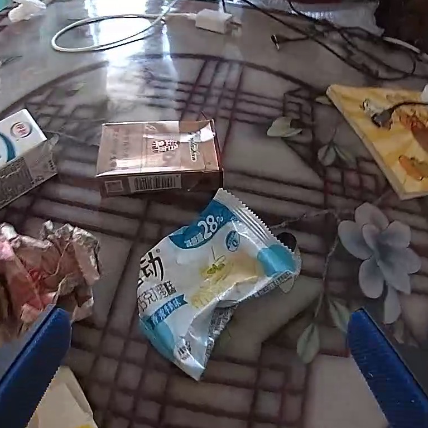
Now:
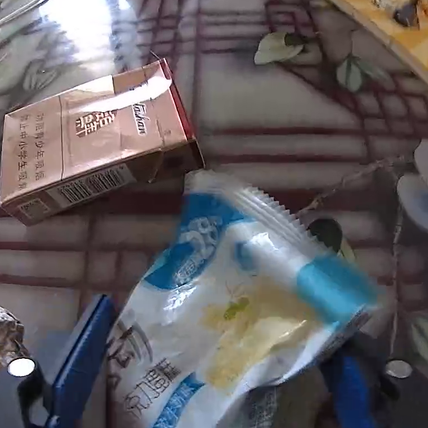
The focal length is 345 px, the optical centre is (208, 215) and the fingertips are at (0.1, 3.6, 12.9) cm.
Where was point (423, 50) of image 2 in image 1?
[385, 145]
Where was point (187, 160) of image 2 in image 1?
[213, 182]
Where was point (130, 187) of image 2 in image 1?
[175, 190]
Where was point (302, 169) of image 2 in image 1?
[279, 204]
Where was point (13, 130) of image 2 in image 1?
[108, 135]
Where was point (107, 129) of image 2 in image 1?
[172, 152]
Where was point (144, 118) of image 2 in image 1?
[196, 151]
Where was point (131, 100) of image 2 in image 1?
[189, 139]
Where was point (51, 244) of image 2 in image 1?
[119, 211]
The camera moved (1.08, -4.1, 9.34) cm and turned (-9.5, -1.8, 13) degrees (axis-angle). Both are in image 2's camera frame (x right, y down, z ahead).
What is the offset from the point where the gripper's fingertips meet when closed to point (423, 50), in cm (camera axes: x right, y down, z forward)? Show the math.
Same point in image 1: (385, 145)
Lens distortion: too large to triangulate
Depth ≈ 17.6 cm
Right of the camera ≈ 14.2 cm
Down from the camera ≈ -10.9 cm
Offset = (right, down, depth) − fingertips = (14.2, -10.9, 17.6) − (0.1, 3.6, 12.9) = (14.1, -14.5, 4.7) cm
Would the fingertips close on that exact spot? no
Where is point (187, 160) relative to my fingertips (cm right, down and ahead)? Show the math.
Same point in image 1: (213, 182)
Lens distortion: small
Without the rotation = (213, 182) rotated by (9.5, 1.8, -13) degrees = (210, 122)
Shift in y = 122 − 160 = -38 px
Pixels from centre = 122 − 215 = -93 px
Depth = (focal length × move down − pixels from centre × move ahead) / shift = (345 × (-4.1) − (-93) × 9.34) / (-38) = (-1414.5 − (-868.62)) / (-38) = -545.88 / (-38) = 14.4 cm
Right of the camera = (x − centre x) × depth / focal length = (187 − 208) × 14.4 / 345 = -0.9 cm
Down from the camera = (y − centre y) × depth / focal length = (160 − 215) × 14.4 / 345 = -2.3 cm
Offset = (right, down, depth) − fingertips = (-0.9, -2.3, 14.4) − (0.1, 3.6, 12.9) = (-1.0, -5.9, 1.5) cm
Would the fingertips close on that exact spot? no
